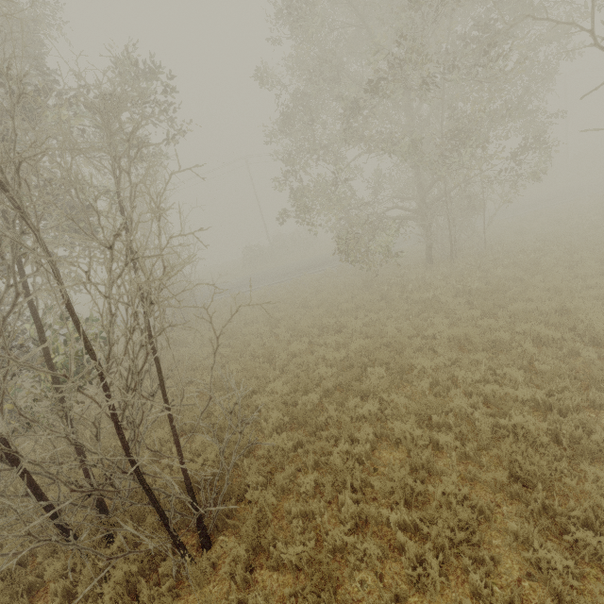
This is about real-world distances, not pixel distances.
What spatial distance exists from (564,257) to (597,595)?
12337 millimetres

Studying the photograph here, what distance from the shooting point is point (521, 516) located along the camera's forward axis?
4297 mm

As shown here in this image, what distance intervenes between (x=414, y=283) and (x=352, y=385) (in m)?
6.90

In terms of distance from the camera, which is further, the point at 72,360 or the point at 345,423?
the point at 345,423

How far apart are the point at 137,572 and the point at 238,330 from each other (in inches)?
407

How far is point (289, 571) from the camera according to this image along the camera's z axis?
439 cm

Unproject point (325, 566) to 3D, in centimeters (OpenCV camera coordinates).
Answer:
(29, 332, 378)

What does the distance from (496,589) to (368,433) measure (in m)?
2.80

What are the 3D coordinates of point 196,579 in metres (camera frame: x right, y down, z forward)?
(-1.54, 4.07, 4.42)

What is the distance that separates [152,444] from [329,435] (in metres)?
4.49

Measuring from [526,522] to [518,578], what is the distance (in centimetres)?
78

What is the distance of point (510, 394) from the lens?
6105 millimetres

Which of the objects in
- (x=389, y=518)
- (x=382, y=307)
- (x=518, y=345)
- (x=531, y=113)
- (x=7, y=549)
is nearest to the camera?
(x=389, y=518)

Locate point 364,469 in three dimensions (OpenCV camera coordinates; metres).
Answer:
(1.18, 3.16, 5.70)

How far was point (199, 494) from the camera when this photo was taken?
19.3 feet

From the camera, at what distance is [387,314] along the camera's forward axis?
1180cm

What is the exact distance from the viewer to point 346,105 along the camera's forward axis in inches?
434

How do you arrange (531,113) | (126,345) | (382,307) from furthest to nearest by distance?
1. (531,113)
2. (382,307)
3. (126,345)

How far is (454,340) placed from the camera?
9.06 meters

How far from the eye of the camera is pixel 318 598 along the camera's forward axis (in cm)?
376

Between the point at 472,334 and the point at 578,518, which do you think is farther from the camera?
the point at 472,334

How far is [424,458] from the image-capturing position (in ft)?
17.1

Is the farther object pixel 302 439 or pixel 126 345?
pixel 302 439
